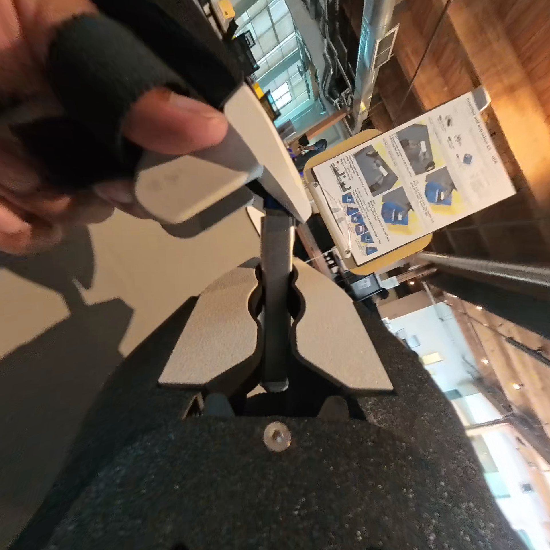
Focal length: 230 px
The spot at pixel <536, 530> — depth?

4.044 metres

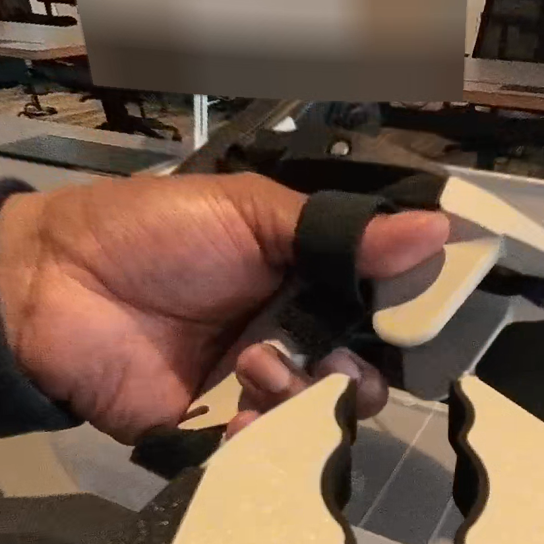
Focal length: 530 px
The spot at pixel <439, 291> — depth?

0.163 metres

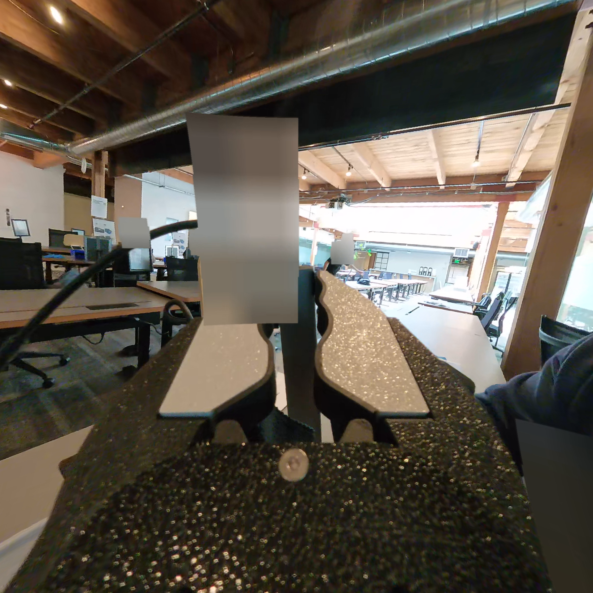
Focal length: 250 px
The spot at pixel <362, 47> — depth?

1.794 metres

